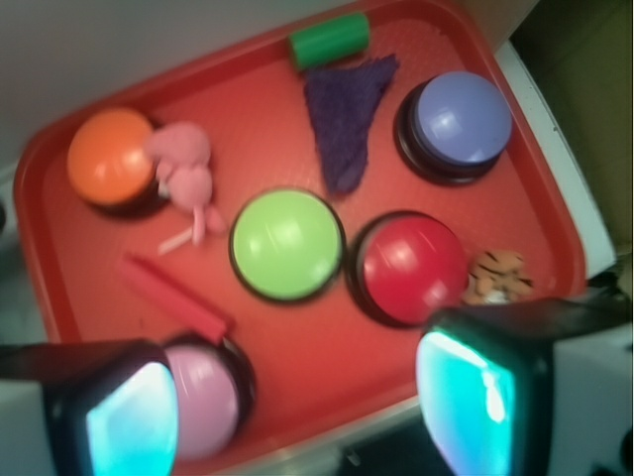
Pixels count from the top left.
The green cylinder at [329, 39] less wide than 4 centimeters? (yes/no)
Yes
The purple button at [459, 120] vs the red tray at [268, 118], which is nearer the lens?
The purple button
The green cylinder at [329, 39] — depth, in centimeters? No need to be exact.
25 centimeters
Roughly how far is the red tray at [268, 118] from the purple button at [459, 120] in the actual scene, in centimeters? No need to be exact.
15 centimeters
